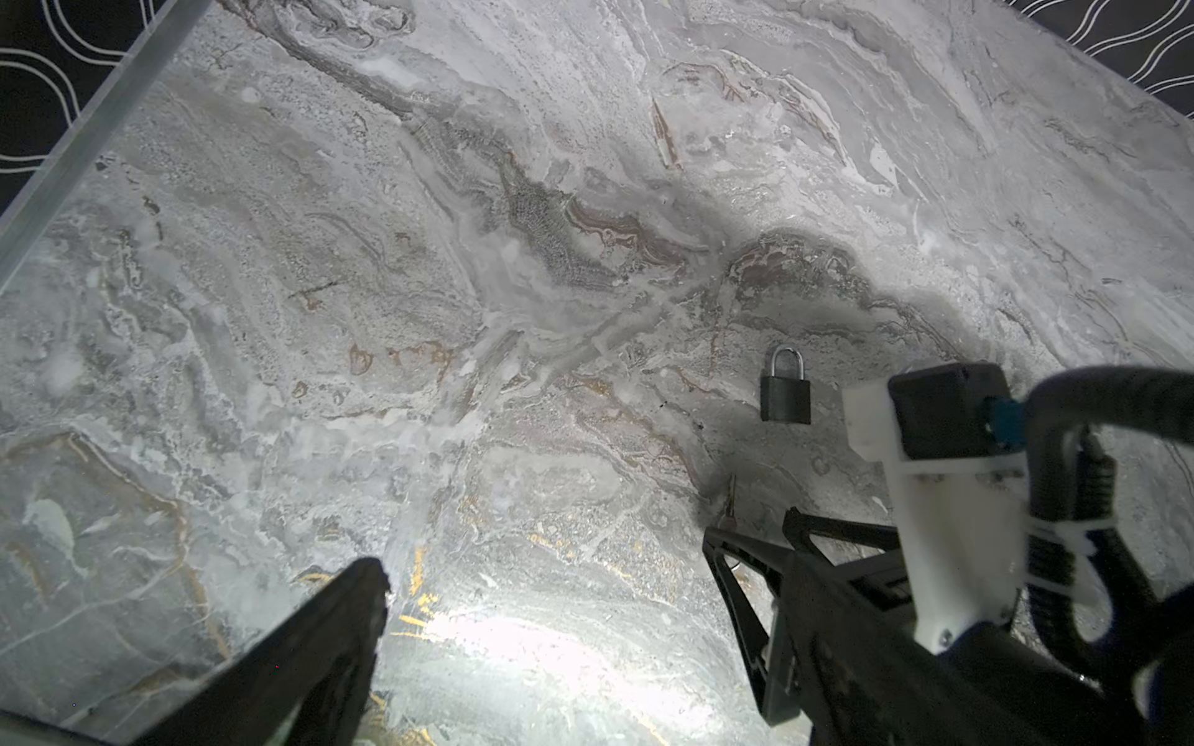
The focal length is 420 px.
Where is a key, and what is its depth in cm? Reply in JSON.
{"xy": [729, 495], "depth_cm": 26.8}
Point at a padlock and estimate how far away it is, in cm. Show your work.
Location: (785, 400)
Edges: (785, 347), (785, 423)
Size in pixels = 423 - 347 = 76 px
Physical size ≈ 5.2 cm
Depth = focal length × physical size / size in pixels = 420 × 5.2 / 76 = 28.7 cm
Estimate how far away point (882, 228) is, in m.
0.33
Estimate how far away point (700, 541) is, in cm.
26.1
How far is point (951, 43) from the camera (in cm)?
37.4
